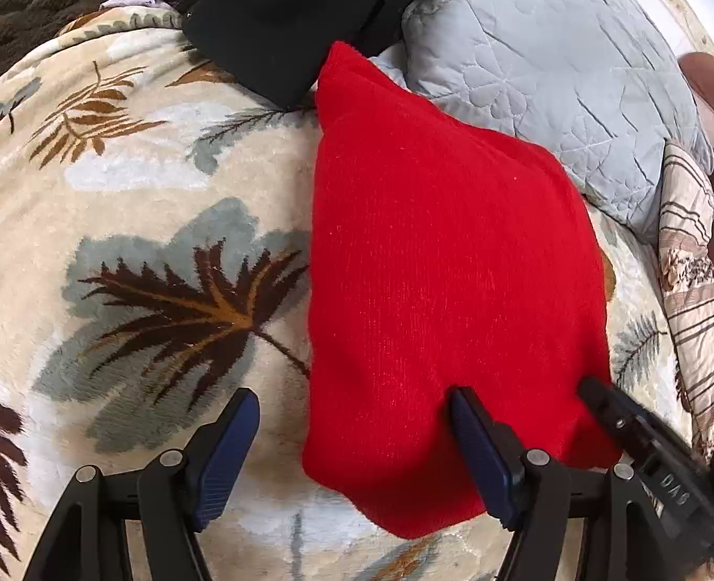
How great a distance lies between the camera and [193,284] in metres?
0.145

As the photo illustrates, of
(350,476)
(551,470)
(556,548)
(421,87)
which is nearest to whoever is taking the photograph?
(556,548)

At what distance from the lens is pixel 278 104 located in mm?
228

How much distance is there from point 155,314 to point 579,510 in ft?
0.580

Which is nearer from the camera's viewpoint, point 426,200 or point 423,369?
point 423,369

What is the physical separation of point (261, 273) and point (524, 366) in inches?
5.34

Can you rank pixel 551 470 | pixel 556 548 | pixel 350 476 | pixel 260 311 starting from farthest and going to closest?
1. pixel 260 311
2. pixel 350 476
3. pixel 551 470
4. pixel 556 548

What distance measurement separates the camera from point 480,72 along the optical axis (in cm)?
23.1

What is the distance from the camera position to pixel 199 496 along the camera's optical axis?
59mm

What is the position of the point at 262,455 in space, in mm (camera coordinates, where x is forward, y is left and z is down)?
(117, 39, 68)

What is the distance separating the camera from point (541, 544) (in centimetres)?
4.0

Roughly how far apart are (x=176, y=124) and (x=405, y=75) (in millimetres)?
212

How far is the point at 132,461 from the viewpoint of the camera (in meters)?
0.094

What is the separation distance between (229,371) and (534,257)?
0.508ft

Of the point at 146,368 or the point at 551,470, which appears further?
the point at 146,368

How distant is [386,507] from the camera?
0.298 feet

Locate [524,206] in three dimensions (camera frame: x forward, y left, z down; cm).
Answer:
(15.4, -9.0, -4.6)

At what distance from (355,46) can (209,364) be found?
0.930 feet

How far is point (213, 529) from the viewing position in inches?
3.70

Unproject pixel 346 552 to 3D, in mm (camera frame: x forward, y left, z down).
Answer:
(105, 4, 111)

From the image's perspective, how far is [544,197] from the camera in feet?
0.562

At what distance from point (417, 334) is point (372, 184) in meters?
0.062

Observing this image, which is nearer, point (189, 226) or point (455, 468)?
point (455, 468)
